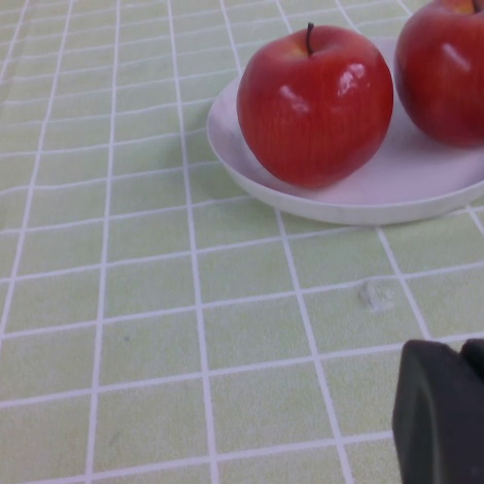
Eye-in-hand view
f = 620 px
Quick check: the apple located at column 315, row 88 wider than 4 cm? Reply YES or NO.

YES

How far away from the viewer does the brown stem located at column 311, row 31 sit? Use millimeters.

The depth is 324 mm.

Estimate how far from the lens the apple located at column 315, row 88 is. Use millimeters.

The camera is 296 mm from the apple located at column 315, row 88.

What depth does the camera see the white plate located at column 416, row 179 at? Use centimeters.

The camera is 34.6 cm from the white plate located at column 416, row 179.

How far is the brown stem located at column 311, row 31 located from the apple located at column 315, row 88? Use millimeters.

Roughly 46 mm.

